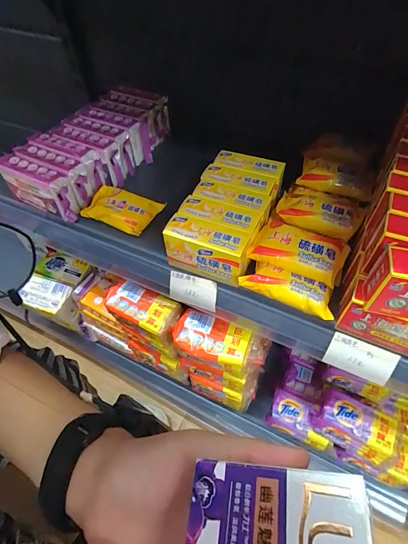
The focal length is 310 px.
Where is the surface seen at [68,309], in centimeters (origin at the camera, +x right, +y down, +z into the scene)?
(-28.5, 8.1, 66.2)

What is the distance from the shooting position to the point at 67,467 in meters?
0.182

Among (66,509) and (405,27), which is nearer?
(66,509)

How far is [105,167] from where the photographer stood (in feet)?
1.649

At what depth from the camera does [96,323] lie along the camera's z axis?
0.635m

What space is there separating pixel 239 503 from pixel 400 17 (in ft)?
0.900

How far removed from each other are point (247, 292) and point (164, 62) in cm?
42.9

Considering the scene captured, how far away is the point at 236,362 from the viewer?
0.434 m

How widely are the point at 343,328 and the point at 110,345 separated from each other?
50.0cm

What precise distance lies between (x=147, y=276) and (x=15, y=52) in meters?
0.681

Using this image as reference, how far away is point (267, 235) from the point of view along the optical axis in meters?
0.378

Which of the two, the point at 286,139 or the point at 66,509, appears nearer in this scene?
the point at 66,509

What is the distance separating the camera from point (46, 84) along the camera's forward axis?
756 mm

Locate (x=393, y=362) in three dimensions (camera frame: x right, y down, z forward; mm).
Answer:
(206, 98, 338)

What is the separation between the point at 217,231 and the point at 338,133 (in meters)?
0.299

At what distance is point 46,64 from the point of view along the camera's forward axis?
0.721 meters

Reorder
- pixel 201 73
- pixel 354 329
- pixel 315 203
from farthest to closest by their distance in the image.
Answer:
pixel 201 73, pixel 315 203, pixel 354 329

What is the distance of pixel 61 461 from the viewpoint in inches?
7.23

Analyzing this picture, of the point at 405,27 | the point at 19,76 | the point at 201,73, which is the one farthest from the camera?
the point at 19,76

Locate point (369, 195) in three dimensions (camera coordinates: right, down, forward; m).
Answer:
(0.241, -0.111, 0.459)

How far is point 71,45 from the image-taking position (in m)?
0.663

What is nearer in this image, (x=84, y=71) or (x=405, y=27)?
(x=405, y=27)

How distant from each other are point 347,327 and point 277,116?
355 mm
